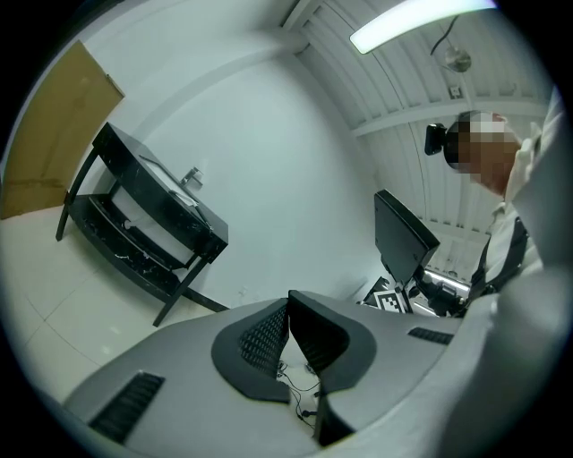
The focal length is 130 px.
Q1. Which has the larger distance to the camera, the spot at pixel <241, 165> or the spot at pixel <320, 163>? Answer in JSON.
A1. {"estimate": "spot at pixel <320, 163>"}

Q2. Measure how far the spot at pixel <373, 157> and the spot at pixel <364, 189> are from each other. Answer in meters. Answer in JSON.
A2. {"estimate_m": 0.51}

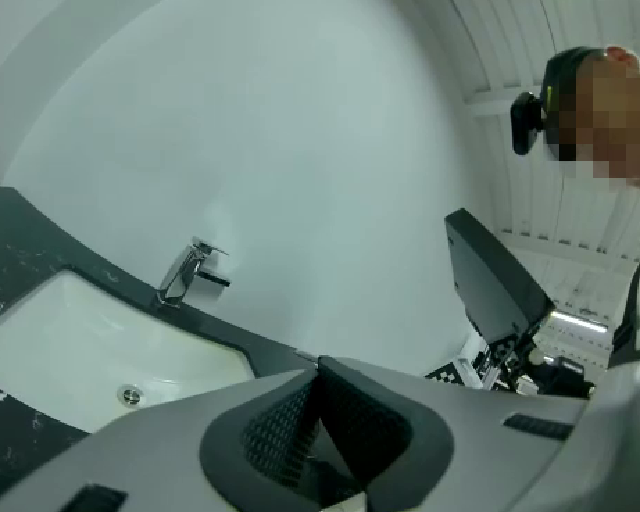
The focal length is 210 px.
Q3. Which has the larger distance to the camera, the spot at pixel <435, 160> or the spot at pixel <311, 283>? Answer in JSON.
A3. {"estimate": "spot at pixel <435, 160>"}

Q4. Measure how far the spot at pixel <318, 163> and the spot at pixel <311, 283> are from each other. Answer in meters. Answer in JSON.
A4. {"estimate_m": 0.39}

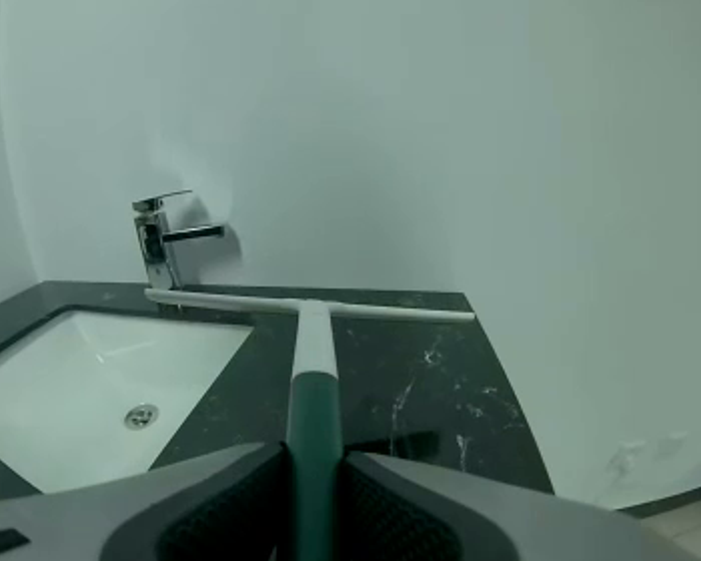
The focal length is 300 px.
Q5. Which has the larger distance to the camera, the spot at pixel <489, 101> or the spot at pixel <203, 483>? Answer in JSON.
A5. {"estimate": "spot at pixel <489, 101>"}

Q6. Measure how far the spot at pixel <387, 137> and the spot at pixel <313, 167> are from each other. Answer in meters. Answer in JSON.
A6. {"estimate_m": 0.11}

